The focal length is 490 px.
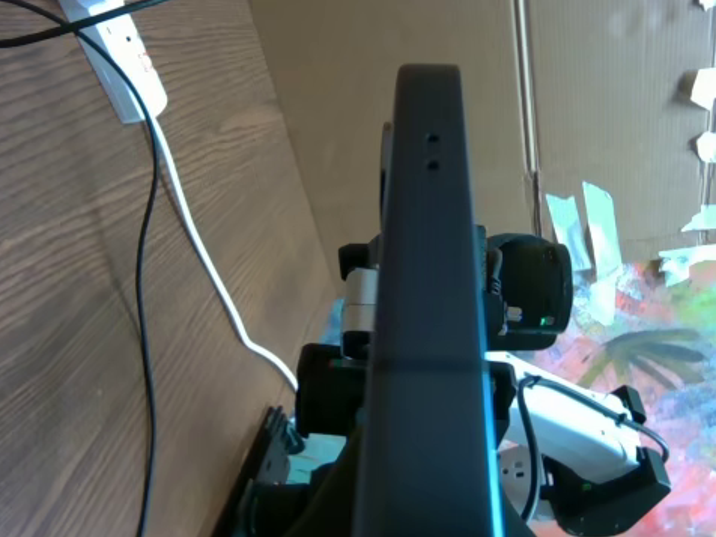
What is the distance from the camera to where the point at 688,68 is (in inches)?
30.07

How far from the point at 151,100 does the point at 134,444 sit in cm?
33.0

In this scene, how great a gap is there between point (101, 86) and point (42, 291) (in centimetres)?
20.7

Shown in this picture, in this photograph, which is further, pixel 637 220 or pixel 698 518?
pixel 698 518

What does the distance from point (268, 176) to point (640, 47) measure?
645mm

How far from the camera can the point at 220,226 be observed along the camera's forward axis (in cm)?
64.8

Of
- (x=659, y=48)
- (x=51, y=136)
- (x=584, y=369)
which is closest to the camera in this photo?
(x=51, y=136)

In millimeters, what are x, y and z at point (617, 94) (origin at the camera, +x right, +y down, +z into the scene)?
(445, -300, 802)

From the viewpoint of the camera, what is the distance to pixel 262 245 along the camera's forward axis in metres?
0.755

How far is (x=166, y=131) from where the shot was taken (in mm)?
563

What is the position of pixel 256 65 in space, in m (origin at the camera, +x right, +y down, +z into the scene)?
(-0.166, -0.336, 0.824)

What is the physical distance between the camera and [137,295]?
1.579 ft

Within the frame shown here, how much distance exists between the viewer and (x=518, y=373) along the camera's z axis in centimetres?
35.9

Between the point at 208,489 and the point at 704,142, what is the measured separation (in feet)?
3.092

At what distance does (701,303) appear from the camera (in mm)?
966

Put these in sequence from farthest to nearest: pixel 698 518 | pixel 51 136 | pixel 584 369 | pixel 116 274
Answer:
pixel 698 518 → pixel 584 369 → pixel 116 274 → pixel 51 136

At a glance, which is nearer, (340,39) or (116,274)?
(116,274)

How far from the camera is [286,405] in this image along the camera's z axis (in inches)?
29.94

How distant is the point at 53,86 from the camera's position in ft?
1.389

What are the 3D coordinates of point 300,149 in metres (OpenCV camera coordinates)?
(-0.107, -0.225, 0.938)

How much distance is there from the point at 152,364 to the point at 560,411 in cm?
37.6

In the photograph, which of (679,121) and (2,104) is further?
(679,121)

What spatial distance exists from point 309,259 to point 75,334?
1.803 ft
